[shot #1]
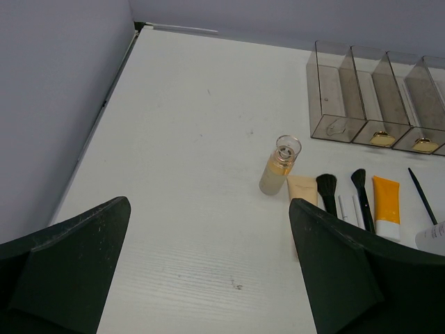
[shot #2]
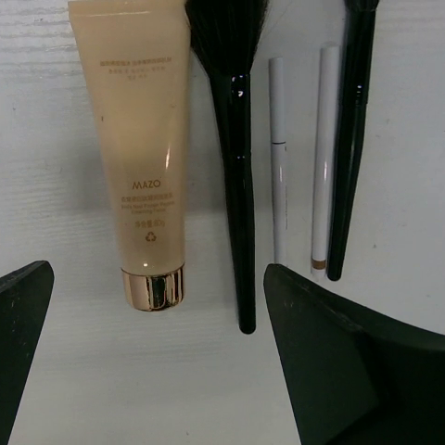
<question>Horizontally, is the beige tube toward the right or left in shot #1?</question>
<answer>right</answer>
